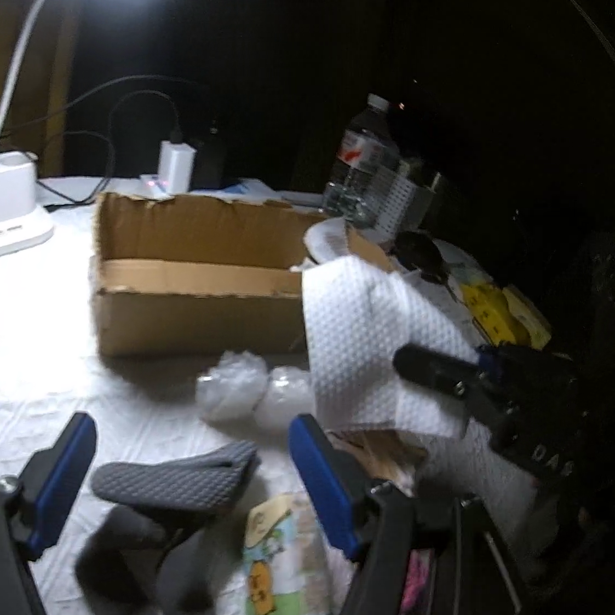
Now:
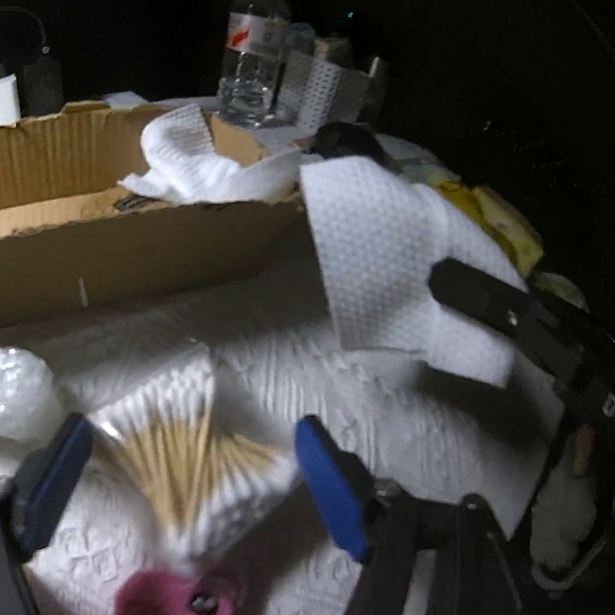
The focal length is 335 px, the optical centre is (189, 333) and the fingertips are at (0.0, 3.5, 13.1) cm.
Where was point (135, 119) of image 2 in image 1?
[304, 220]
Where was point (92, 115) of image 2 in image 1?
[281, 211]
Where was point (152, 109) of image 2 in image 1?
[317, 216]
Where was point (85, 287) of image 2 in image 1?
[300, 339]
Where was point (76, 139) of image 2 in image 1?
[266, 225]
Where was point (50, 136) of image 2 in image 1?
[250, 218]
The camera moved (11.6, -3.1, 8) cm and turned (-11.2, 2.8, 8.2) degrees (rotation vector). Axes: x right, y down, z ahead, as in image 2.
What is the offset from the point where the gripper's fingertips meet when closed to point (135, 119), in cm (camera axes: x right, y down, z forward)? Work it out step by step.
In image 1: (304, 220)
Lens distortion: too large to triangulate
Estimated depth ≈ 19.7 cm
Right of the camera ≈ -3.7 cm
Down from the camera ≈ -14.9 cm
From the fingertips = (right, down, depth) - fingertips = (-3.7, -14.9, 19.7) - (0.0, 3.5, 13.1) = (-3.7, -18.4, 6.6) cm
Is that point where the fingertips would close? no
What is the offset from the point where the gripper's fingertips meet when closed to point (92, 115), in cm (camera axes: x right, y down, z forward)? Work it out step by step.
In image 1: (281, 211)
Lens distortion: too large to triangulate
Estimated depth ≈ 18.4 cm
Right of the camera ≈ -6.5 cm
Down from the camera ≈ -14.7 cm
From the fingertips = (right, down, depth) - fingertips = (-6.5, -14.7, 18.4) - (0.0, 3.5, 13.1) = (-6.5, -18.2, 5.3) cm
Is that point where the fingertips would close? no
